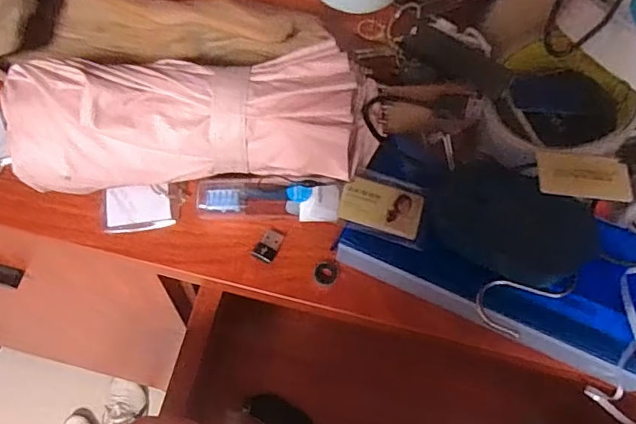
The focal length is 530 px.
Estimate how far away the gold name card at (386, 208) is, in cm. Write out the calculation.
Edge pixels: (340, 194), (421, 217)
True size ≈ 5.2 cm
Apparent size = √((421 − 340)² + (217 − 194)²) = 84 px
Distance from the camera = focal length × true size / apparent size = 530 × 5.2 / 84 = 32.8 cm
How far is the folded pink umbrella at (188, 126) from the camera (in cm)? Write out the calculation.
Edge pixels: (1, 110), (378, 89)
True size ≈ 22.7 cm
Apparent size = √((378 − 1)² + (110 − 89)²) = 378 px
Distance from the camera = focal length × true size / apparent size = 530 × 22.7 / 378 = 31.8 cm
